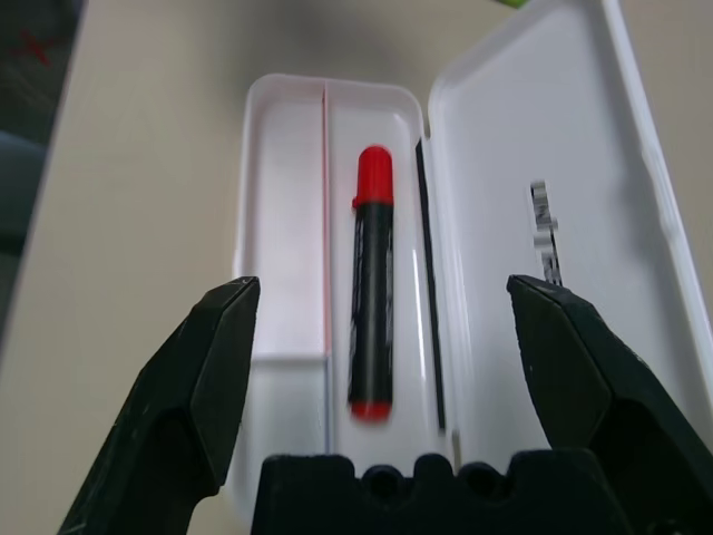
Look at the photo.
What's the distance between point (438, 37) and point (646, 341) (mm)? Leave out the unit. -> 196
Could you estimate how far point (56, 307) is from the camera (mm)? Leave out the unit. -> 171
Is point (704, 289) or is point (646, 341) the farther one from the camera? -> point (704, 289)
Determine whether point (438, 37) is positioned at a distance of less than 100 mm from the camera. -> no
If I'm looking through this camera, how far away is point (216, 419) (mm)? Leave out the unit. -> 86
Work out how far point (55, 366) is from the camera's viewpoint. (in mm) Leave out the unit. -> 165
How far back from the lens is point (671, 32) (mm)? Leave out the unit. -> 274
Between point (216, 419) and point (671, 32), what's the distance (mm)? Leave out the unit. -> 346
